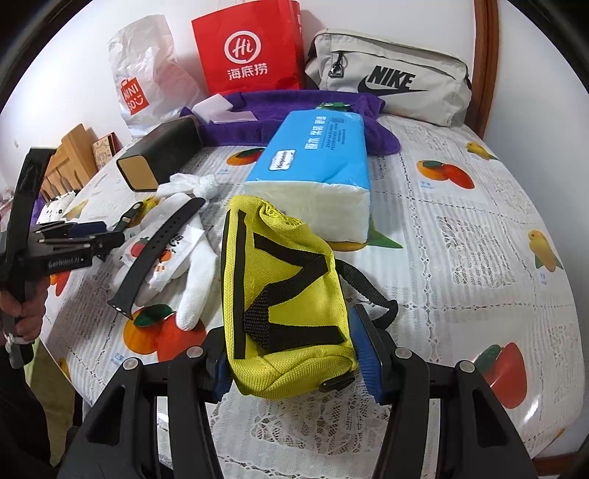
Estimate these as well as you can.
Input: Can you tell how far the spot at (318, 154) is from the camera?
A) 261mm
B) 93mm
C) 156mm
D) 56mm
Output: C) 156mm
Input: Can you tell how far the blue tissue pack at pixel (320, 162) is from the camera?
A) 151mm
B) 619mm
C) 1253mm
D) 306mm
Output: A) 151mm
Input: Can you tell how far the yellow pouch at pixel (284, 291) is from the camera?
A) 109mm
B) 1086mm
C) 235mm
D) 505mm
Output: A) 109mm
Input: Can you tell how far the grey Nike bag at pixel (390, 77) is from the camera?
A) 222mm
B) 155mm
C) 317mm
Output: C) 317mm
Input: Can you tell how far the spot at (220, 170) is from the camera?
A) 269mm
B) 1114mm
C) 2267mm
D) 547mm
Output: A) 269mm
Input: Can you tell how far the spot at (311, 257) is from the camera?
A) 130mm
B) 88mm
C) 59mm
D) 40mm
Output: A) 130mm
